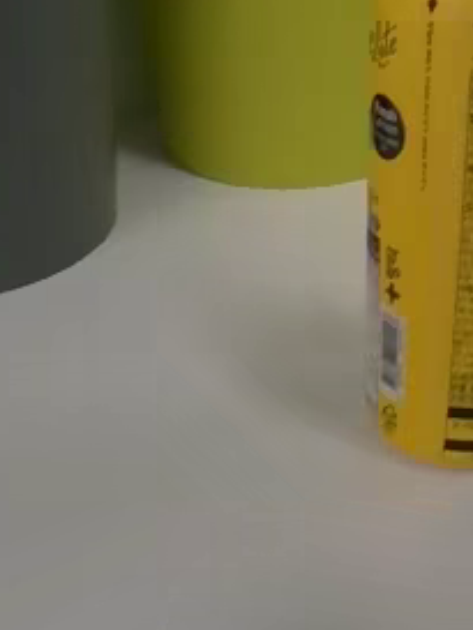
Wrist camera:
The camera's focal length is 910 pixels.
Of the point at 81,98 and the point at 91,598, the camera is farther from the point at 81,98.
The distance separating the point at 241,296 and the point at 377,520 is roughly 14.4 centimeters.
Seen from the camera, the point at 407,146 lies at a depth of 25.3 centimeters.
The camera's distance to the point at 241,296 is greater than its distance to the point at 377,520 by 11.9 centimeters.
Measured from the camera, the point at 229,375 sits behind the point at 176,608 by 9.3 centimeters.
